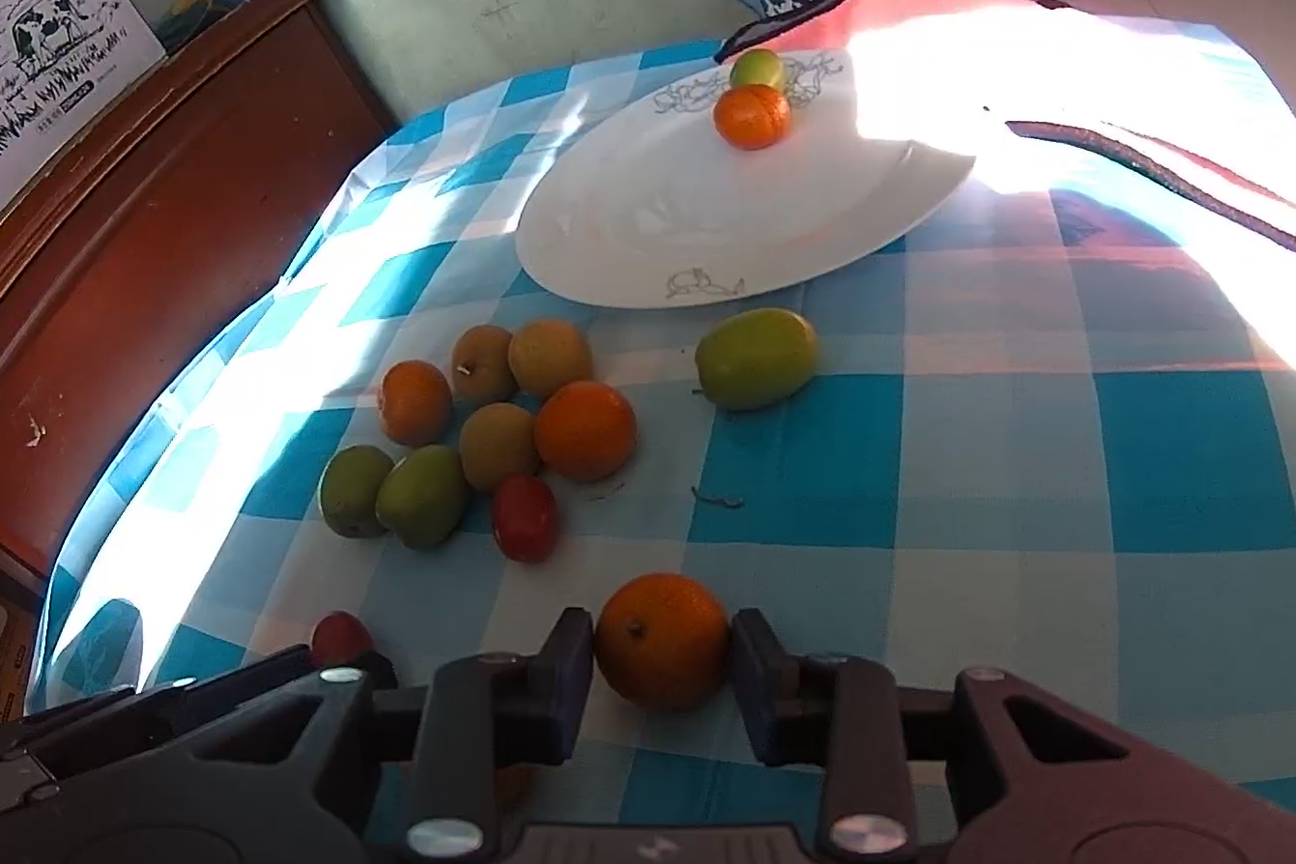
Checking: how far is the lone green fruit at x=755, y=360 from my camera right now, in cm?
approximately 20 centimetres
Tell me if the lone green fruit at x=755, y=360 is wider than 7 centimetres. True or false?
false
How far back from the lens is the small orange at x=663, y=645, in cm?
approximately 13 centimetres
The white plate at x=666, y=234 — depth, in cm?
approximately 28 centimetres
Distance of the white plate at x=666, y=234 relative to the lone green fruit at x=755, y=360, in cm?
approximately 11 centimetres
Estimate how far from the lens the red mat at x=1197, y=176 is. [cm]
approximately 19 centimetres
